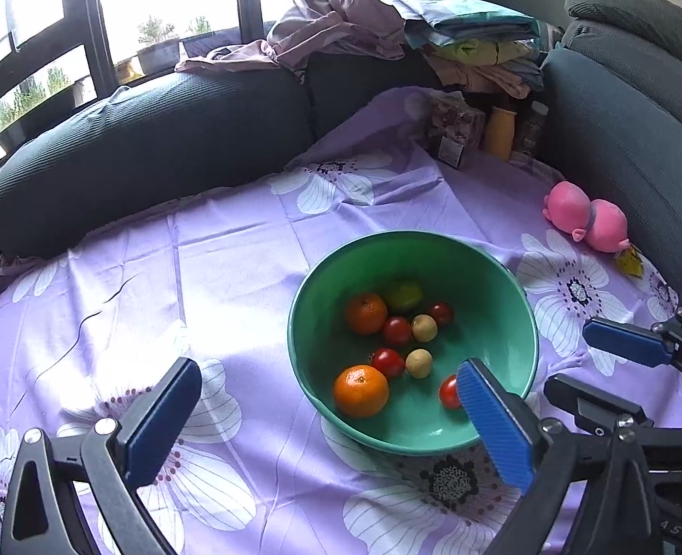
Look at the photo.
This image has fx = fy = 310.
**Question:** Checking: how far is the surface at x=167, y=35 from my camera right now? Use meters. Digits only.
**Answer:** 0.750

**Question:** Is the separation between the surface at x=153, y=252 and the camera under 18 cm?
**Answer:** no

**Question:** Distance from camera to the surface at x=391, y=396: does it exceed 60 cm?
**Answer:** no

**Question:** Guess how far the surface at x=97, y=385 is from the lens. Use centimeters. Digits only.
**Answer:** 22.6

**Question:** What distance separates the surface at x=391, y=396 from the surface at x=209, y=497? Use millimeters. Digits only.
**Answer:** 189

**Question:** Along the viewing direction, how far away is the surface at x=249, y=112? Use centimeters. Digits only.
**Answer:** 46.4

